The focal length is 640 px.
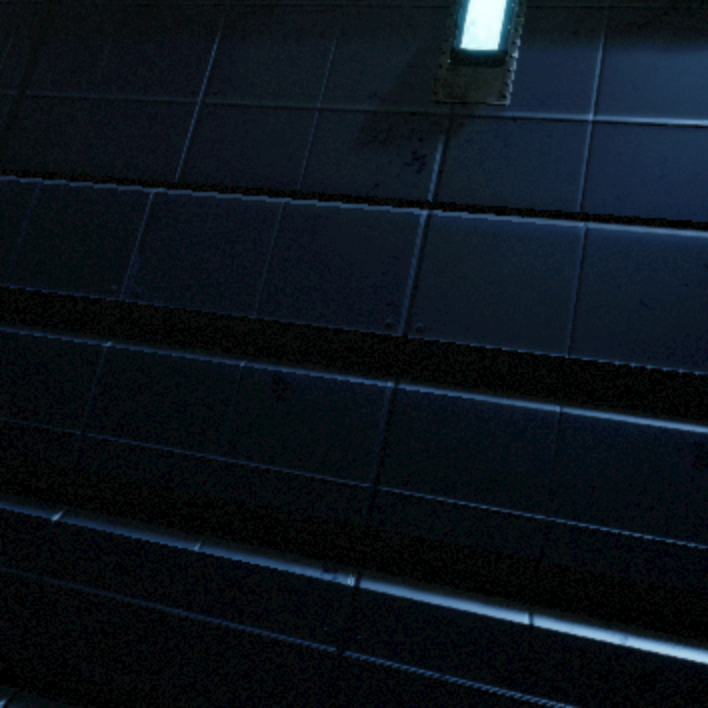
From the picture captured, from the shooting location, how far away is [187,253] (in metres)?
3.51

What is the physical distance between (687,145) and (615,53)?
2.28ft

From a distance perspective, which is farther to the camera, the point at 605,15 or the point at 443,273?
the point at 605,15

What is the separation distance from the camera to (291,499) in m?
2.92

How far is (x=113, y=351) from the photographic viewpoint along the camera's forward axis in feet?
10.8

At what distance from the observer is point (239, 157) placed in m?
4.01

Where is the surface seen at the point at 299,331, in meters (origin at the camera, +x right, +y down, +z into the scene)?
(-0.29, -0.10, 3.30)

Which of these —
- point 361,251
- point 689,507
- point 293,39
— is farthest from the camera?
point 293,39

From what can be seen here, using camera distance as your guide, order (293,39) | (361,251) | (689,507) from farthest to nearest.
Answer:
(293,39), (361,251), (689,507)

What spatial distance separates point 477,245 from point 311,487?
145 cm

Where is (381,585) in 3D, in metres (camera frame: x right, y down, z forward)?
(0.12, 1.03, 2.76)

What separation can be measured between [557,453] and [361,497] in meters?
0.88

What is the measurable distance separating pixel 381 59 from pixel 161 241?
1.74 metres

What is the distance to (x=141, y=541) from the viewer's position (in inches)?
113

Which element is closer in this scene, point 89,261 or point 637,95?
point 89,261

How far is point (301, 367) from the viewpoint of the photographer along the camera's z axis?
3254mm

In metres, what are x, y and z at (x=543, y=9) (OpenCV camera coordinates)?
(1.03, -1.91, 4.25)

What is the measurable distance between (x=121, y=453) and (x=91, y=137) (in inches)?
87.1

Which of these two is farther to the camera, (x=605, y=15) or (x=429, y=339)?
(x=605, y=15)

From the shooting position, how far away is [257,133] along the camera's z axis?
407 cm

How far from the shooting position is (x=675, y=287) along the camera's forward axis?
323cm

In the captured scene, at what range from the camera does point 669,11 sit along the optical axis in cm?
416

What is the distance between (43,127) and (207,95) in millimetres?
1101
